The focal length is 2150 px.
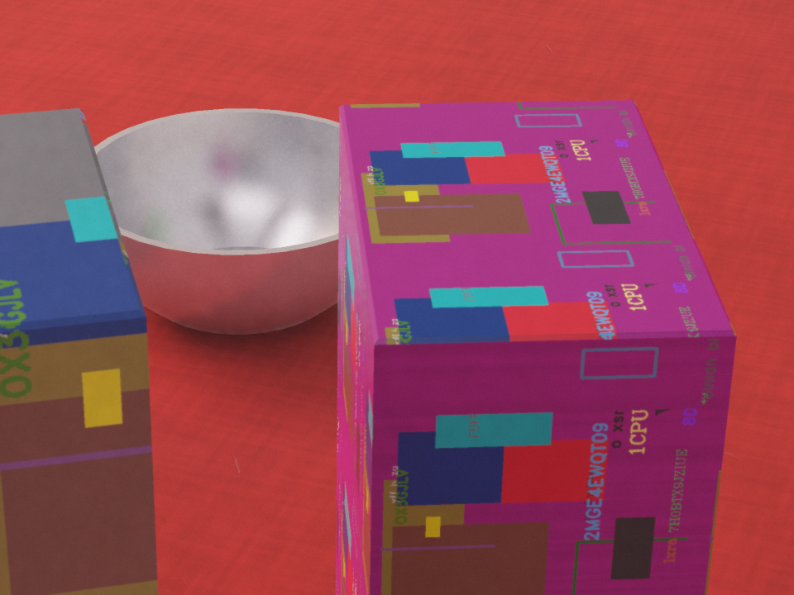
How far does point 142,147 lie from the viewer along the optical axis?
72.4 cm

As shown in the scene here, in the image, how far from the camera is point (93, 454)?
0.300 metres

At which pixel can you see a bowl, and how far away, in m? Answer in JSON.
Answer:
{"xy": [229, 207], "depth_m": 0.739}

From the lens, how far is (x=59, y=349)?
0.290 meters

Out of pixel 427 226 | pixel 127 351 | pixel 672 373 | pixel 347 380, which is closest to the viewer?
pixel 127 351

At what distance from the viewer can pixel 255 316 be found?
66.6 centimetres

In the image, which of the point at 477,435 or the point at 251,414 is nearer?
the point at 477,435

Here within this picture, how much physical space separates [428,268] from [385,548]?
0.051 meters

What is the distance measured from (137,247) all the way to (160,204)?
0.256 feet

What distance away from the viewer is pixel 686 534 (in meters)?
0.393

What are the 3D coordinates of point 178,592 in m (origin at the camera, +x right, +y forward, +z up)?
(-0.058, 0.575, -0.079)

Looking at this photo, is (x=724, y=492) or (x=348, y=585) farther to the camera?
(x=724, y=492)

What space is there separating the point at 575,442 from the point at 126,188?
366 millimetres

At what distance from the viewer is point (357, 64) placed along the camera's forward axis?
88.7 cm

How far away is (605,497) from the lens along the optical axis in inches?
15.26

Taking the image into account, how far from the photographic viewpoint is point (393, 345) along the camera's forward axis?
0.368 m

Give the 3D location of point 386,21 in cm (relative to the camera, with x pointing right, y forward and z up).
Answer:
(-0.4, 92.7, 11.9)
